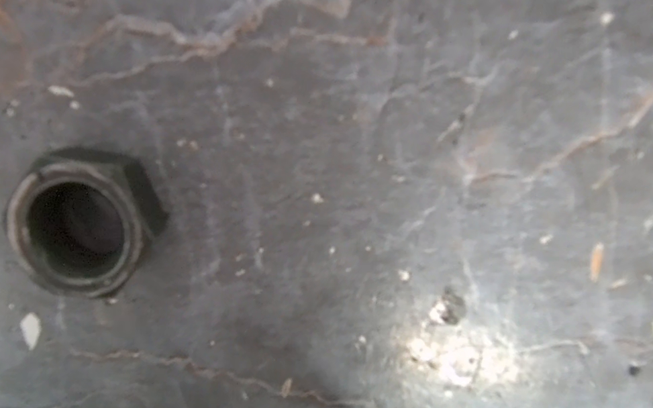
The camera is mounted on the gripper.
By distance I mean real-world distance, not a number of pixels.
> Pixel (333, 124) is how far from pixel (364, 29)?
1.5 cm
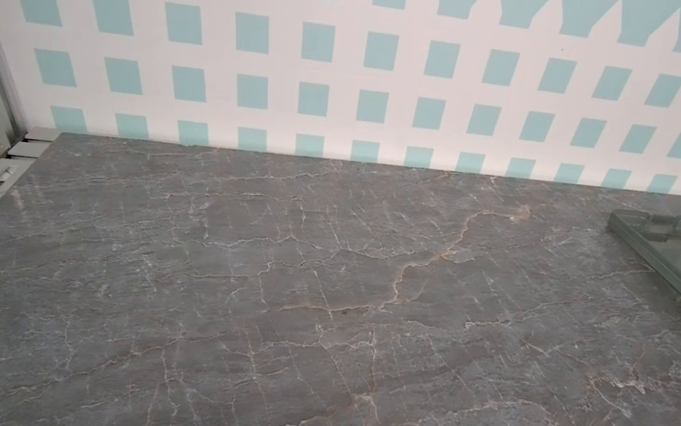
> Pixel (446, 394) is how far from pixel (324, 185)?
21.0 cm
